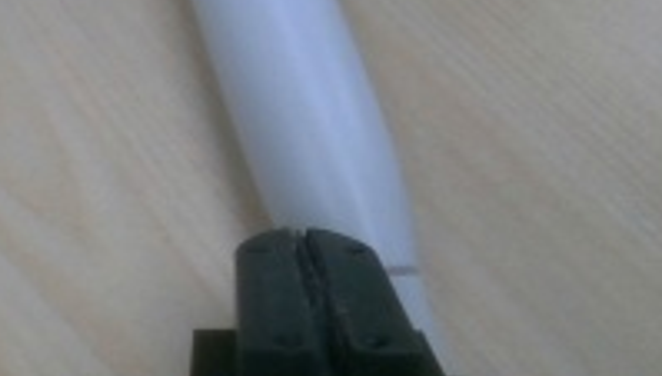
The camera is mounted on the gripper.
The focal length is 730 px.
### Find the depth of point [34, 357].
11.5 centimetres

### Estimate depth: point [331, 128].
10.9 centimetres

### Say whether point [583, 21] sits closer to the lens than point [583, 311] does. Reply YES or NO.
NO

